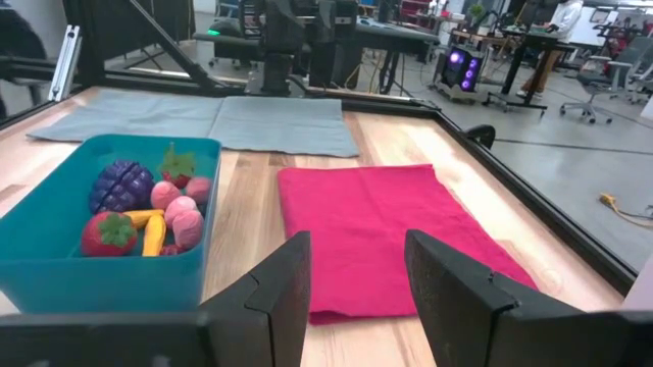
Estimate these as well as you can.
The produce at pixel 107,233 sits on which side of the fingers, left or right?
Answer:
Left.
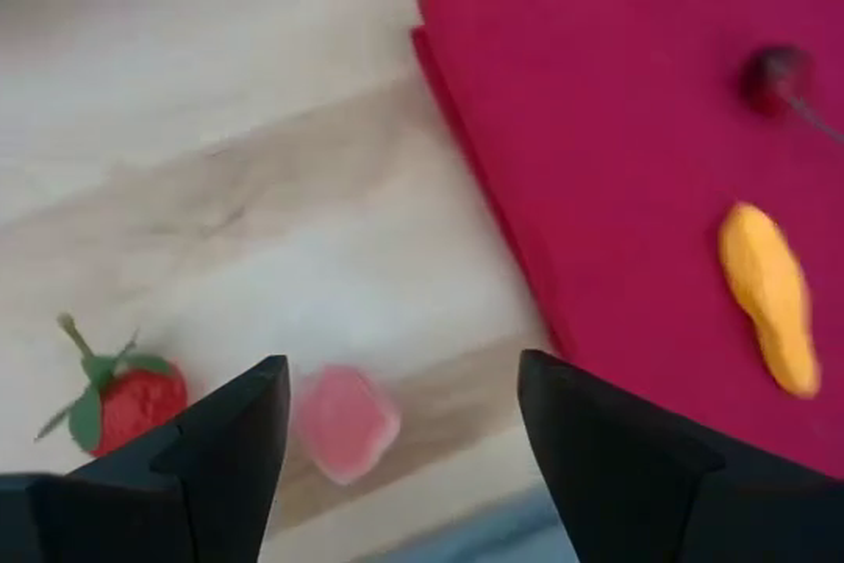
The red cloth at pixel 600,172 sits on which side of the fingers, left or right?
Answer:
Right.
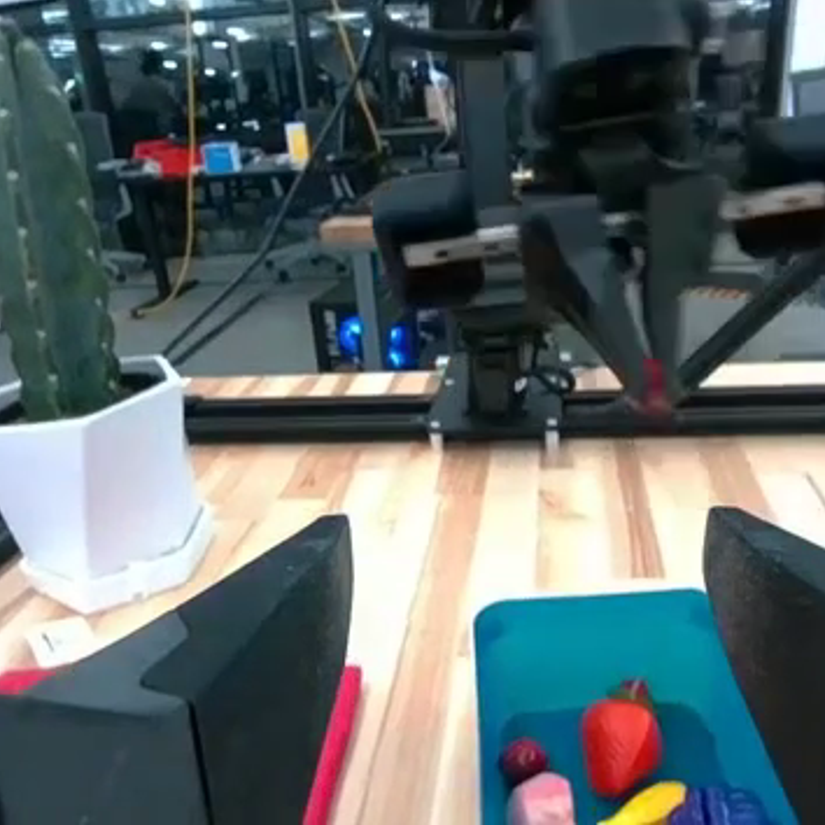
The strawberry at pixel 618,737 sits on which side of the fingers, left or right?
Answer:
Right.
